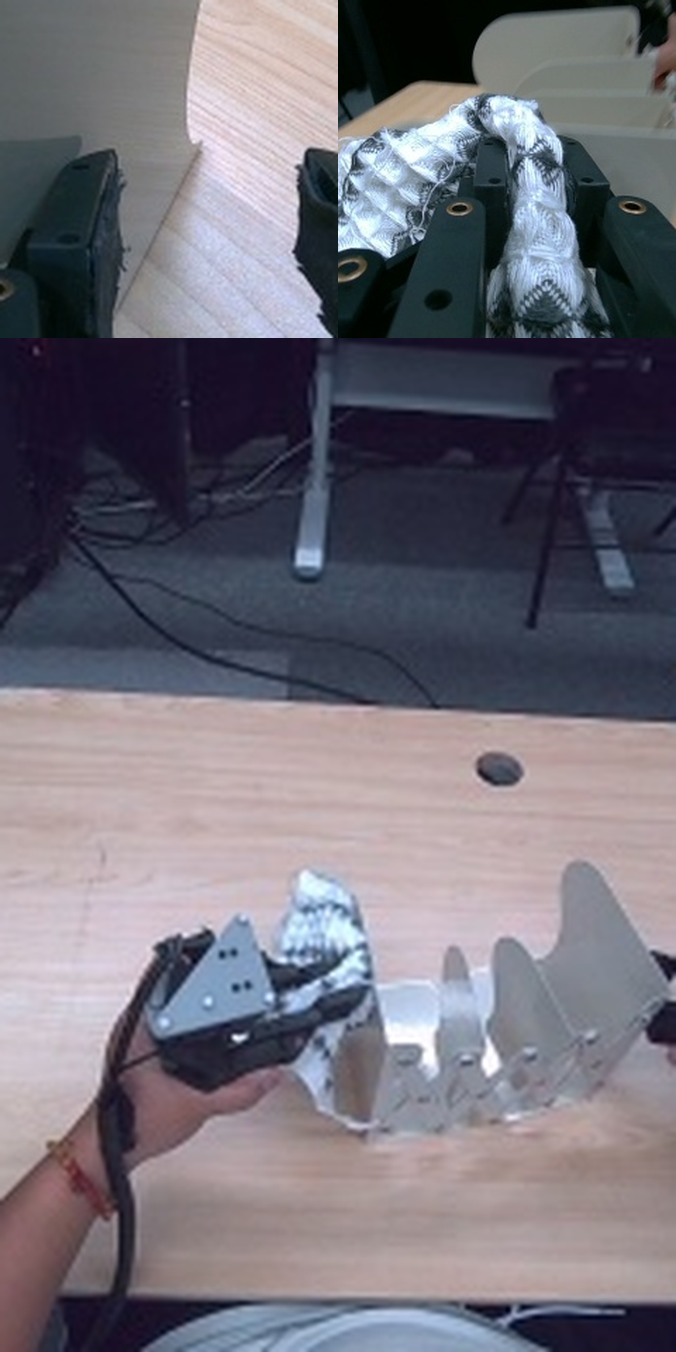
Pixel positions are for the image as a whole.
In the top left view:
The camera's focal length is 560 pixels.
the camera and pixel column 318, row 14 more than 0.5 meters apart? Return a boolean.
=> false
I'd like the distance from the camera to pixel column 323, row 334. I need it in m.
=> 0.173 meters
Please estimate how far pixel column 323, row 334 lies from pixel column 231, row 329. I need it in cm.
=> 2.8 centimeters
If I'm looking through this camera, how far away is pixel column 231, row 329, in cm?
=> 17.4 centimeters
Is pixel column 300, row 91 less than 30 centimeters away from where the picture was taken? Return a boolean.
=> true
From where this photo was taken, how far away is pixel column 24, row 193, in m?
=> 0.113 meters
